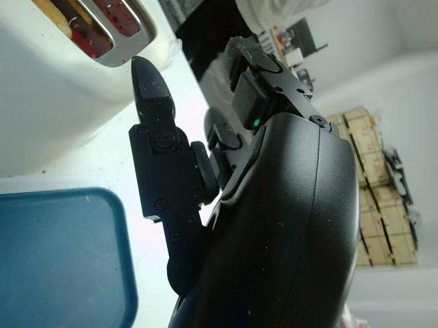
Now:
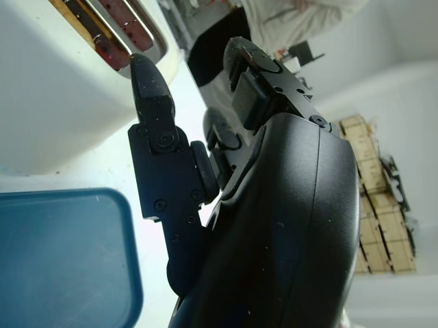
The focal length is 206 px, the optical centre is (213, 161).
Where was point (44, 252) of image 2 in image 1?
[29, 258]
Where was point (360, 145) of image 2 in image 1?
[363, 138]
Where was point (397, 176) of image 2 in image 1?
[401, 169]
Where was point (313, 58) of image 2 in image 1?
[316, 49]
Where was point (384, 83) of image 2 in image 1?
[389, 74]
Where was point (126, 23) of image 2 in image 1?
[109, 5]
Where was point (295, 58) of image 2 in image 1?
[298, 49]
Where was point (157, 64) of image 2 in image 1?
[143, 51]
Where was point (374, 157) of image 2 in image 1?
[378, 150]
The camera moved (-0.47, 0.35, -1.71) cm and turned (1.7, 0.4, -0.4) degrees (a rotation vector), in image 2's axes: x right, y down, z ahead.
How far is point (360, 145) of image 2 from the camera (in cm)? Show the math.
Same point in image 1: (363, 138)
Lens distortion: small
Without the rotation = (363, 138) rotated by (-1.7, -0.4, 0.4) degrees = (361, 145)
Parallax in x = 361 - 360 = 1 px, too small to triangulate
Estimated depth ~ 264.7 cm
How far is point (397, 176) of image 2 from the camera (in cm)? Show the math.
Same point in image 1: (401, 169)
Lens distortion: small
Without the rotation = (401, 169) rotated by (-1.7, -0.4, 0.4) degrees = (399, 176)
Parallax in x = 399 - 397 = 2 px, too small to triangulate
Estimated depth ~ 242.2 cm
